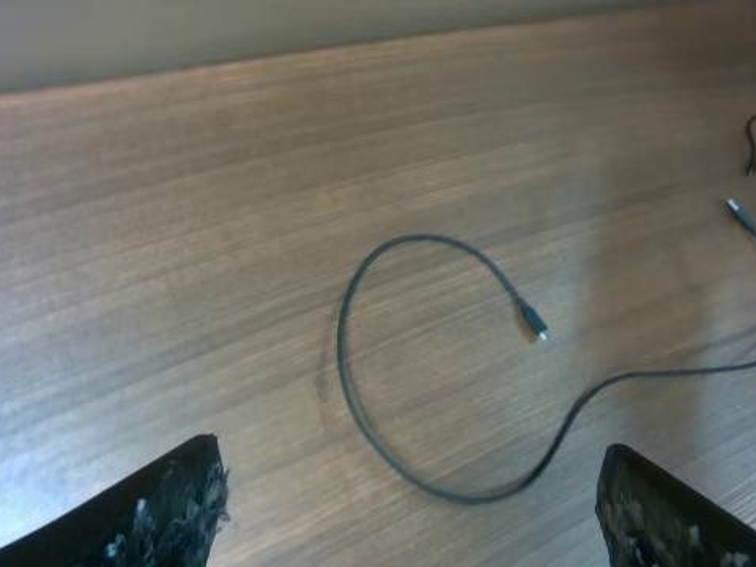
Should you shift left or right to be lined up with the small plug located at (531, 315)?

right

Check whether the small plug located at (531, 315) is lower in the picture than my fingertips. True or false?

false

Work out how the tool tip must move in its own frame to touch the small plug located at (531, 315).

right by 9.7 centimeters, down by 14.5 centimeters, forward by 31.2 centimeters

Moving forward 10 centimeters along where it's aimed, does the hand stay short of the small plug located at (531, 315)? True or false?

true

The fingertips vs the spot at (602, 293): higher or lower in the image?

lower

